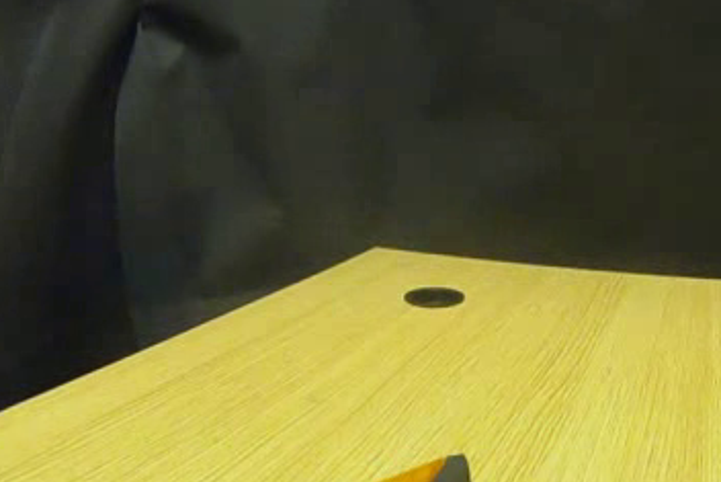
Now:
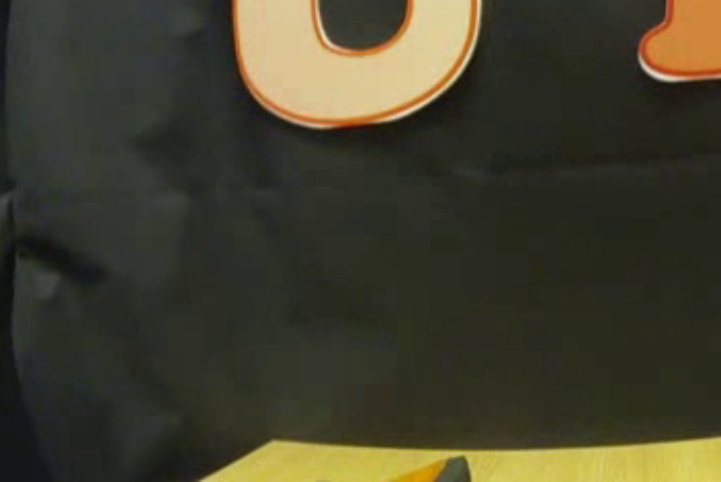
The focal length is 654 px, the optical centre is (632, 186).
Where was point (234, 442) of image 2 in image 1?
[336, 245]
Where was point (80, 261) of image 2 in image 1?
[211, 32]
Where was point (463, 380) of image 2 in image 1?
[615, 189]
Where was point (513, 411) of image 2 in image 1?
[660, 226]
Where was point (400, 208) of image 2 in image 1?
[584, 1]
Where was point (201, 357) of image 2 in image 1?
[323, 148]
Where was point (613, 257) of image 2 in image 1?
out of view
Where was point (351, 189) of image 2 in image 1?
out of view
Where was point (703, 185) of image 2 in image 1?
out of view
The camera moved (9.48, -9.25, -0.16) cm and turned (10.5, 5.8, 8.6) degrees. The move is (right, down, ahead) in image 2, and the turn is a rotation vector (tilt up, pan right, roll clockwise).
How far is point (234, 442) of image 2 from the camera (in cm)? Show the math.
Match in image 1: (336, 245)
Lens distortion: too large to triangulate
Estimated depth ≈ 58.9 cm
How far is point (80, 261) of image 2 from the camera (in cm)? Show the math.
Match in image 1: (211, 32)
Lens distortion: too large to triangulate
Estimated depth ≈ 49.4 cm
